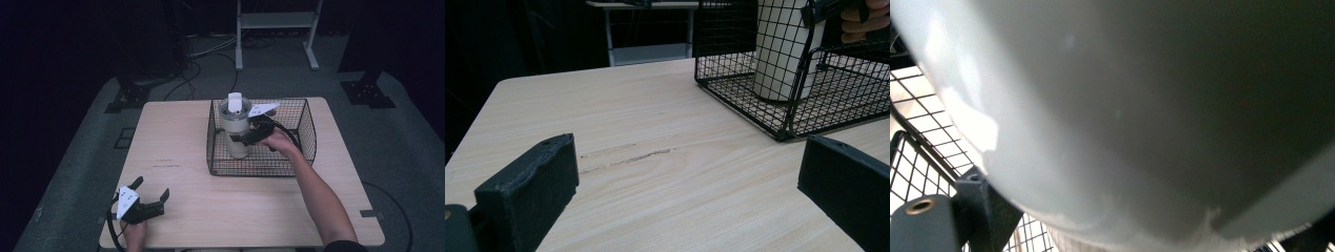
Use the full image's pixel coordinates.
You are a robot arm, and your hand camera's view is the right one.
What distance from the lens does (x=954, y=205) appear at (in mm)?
64

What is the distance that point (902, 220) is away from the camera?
55 mm

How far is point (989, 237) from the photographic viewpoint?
2.65 inches

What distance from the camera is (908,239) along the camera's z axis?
50mm

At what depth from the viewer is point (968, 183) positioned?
0.064 m

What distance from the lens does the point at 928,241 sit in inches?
1.96

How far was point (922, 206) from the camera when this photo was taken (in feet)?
0.199

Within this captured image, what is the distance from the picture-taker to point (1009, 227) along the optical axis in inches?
2.93

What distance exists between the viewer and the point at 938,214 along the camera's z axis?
5.7 centimetres
